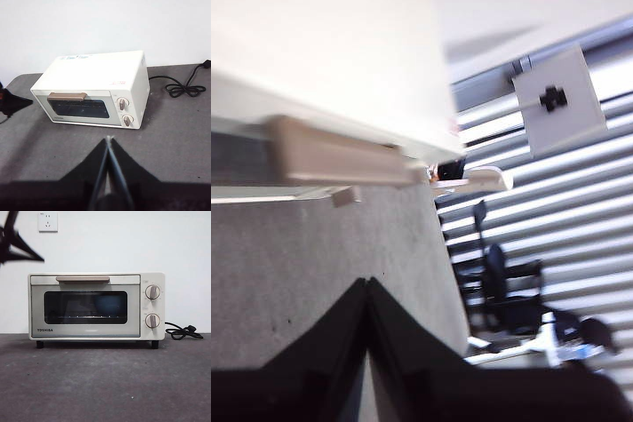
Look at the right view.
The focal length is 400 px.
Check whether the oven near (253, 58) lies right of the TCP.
No.

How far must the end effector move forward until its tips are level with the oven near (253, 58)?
4.0 centimeters.

